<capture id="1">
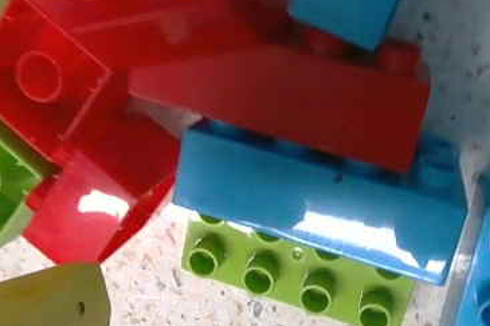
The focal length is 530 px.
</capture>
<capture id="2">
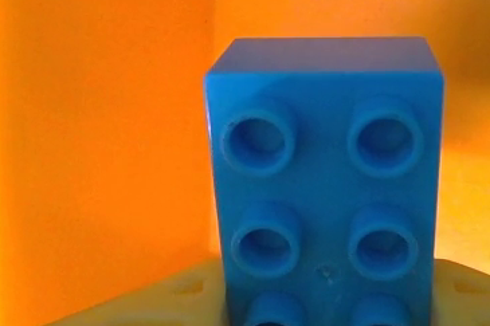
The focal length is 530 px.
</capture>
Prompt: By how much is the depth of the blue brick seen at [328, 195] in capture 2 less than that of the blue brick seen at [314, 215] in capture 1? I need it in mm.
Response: 44 millimeters.

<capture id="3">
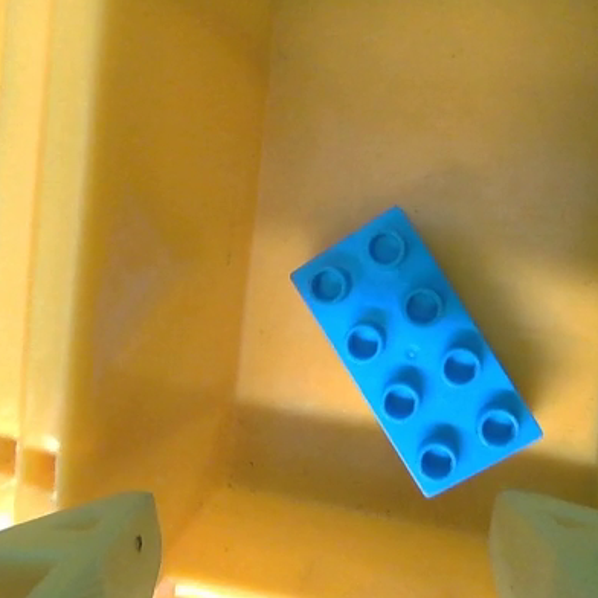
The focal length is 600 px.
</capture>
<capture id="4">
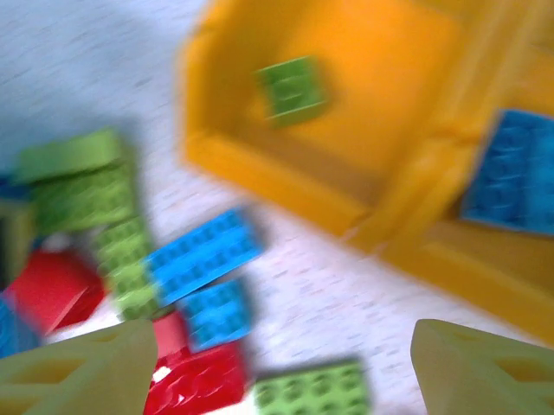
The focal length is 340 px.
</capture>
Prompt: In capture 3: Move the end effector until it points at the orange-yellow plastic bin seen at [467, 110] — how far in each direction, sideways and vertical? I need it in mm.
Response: 37 millimeters to the right, 48 millimeters up.

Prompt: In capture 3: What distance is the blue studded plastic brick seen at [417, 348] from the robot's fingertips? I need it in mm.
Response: 54 millimeters.

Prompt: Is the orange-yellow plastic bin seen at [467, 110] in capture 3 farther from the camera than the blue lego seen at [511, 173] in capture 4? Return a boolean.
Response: False

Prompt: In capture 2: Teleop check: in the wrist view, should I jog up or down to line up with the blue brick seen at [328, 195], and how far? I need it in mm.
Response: 29 millimeters up.

